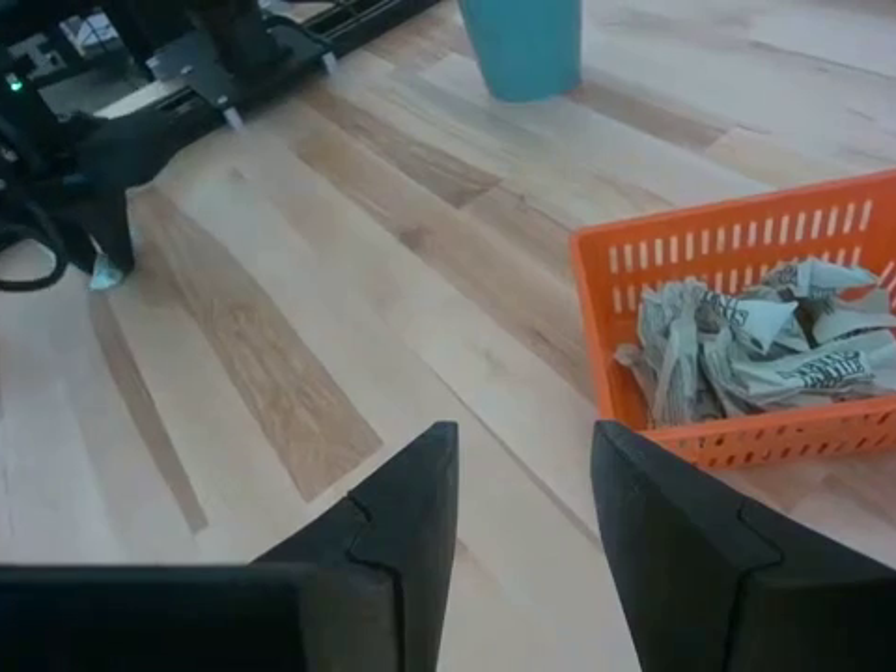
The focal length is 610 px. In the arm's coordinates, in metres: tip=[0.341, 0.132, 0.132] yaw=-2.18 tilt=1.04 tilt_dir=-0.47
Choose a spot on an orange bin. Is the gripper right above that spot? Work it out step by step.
Orange bin: pixel (883, 223)
Spot straight below the gripper: (587, 638)
Gap right in the picture ≈ 0.153 m
Gap up in the picture ≈ 0.160 m
Picture right, in the arm's axes = (cos(yaw), sin(yaw)) = (cos(-2.18), sin(-2.18)) = (-0.572, -0.820)
Picture up, in the arm's axes = (-sin(yaw), cos(yaw)) = (0.820, -0.572)
Move = gap right × picture right + gap up × picture up = 0.153 × (-0.572, -0.820) + 0.160 × (0.820, -0.572) = (0.044, -0.217) m
Goal = tip + move = (0.341, 0.132) + (0.044, -0.217) = (0.385, -0.085) m
Distance to move = √(0.044² + (-0.217)²) = 0.221 m
Lined up (within 0.02 m)? 0.221 ≥ 0.02, so no
